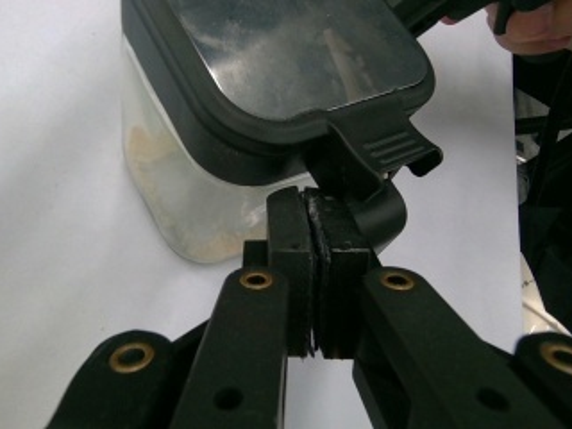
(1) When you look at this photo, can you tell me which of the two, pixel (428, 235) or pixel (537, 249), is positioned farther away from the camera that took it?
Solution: pixel (537, 249)
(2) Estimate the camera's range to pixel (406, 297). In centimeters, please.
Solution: 6.9 centimeters
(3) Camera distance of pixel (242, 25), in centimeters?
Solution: 9.7 centimeters
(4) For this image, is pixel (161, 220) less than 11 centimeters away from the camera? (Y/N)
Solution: N
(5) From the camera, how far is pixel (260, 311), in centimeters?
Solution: 6.4 centimeters
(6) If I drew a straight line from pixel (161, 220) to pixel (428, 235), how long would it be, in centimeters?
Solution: 13.5 centimeters
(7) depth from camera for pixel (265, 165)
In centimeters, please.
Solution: 9.5 centimeters
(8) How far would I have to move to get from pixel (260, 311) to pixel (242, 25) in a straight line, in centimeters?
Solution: 7.2 centimeters
